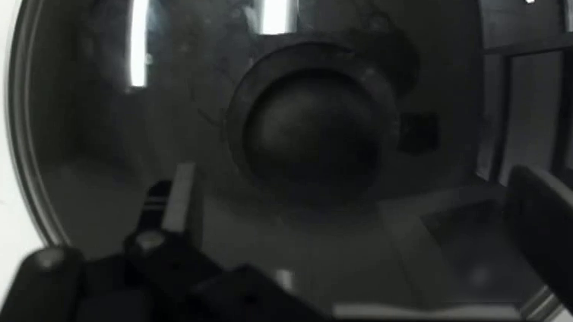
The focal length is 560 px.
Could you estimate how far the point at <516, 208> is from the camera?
163 mm
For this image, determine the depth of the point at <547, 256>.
148 mm
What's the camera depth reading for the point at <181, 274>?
106 mm
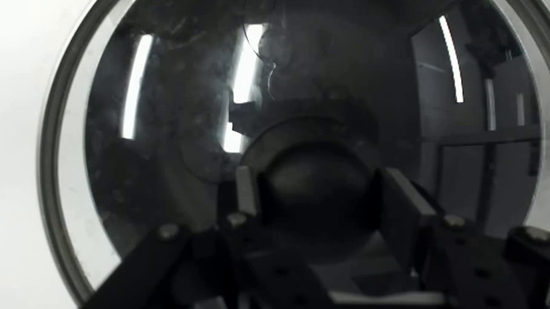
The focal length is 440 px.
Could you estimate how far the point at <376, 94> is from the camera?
208 mm
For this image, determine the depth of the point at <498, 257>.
108 mm
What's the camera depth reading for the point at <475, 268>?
104 mm
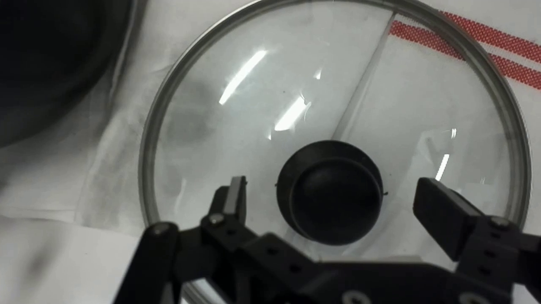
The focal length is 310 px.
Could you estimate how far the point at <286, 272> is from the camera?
83 mm
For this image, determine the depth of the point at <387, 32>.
198 mm
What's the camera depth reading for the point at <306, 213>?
157 mm
